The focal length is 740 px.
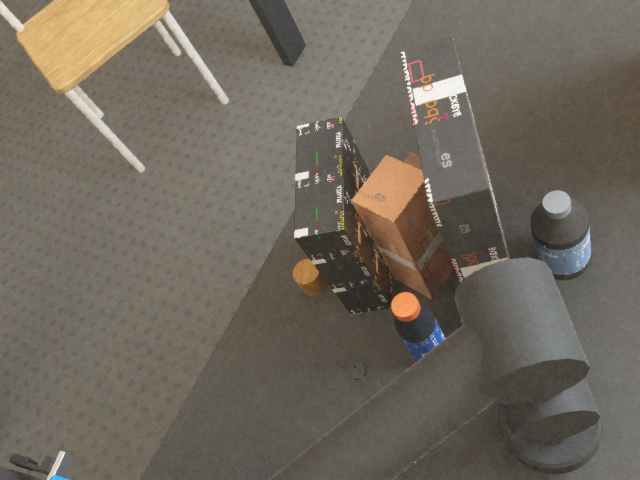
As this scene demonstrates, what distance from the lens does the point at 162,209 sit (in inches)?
96.87

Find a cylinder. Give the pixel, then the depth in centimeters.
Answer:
[309, 278], 100.0 centimeters

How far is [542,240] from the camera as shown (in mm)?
850

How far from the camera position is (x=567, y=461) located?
780 mm

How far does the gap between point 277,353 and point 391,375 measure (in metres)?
0.165

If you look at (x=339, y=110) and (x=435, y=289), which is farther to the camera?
(x=339, y=110)

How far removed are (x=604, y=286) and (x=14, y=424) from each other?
6.258 ft

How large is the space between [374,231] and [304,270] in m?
0.168

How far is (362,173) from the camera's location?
37.04 inches

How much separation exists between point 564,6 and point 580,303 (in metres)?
0.498

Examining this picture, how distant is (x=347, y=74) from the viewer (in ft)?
8.135

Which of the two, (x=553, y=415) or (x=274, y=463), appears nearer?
(x=553, y=415)

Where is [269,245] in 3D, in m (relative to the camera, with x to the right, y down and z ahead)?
(-0.153, 0.017, 2.237)

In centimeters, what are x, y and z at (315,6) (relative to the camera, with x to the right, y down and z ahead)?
(-1.6, -85.5, 270.3)

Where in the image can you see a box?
(452, 158)

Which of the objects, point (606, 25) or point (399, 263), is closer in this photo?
point (399, 263)

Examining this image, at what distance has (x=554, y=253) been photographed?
2.827ft

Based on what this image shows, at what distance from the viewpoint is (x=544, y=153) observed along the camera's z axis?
101.5cm

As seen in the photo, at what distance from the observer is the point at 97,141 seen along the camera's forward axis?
8.997ft
